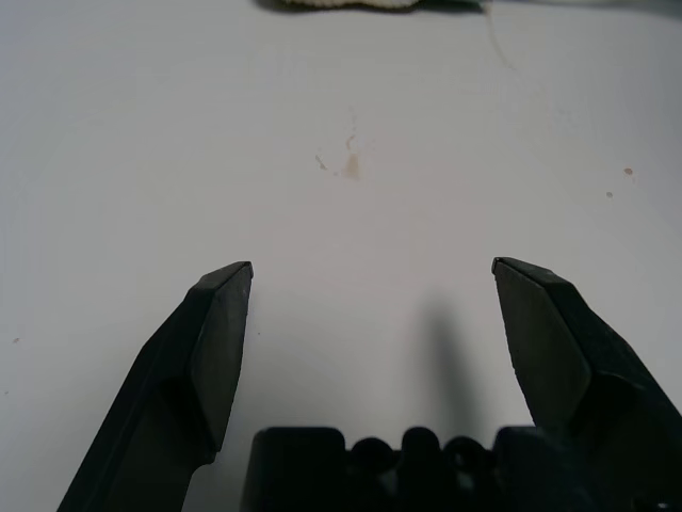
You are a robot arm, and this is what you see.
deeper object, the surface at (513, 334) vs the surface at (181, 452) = surface at (513, 334)
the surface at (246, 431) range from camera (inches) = 6
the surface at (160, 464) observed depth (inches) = 3
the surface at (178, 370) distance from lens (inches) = 3
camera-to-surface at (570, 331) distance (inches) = 3
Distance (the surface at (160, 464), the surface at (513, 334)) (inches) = 4
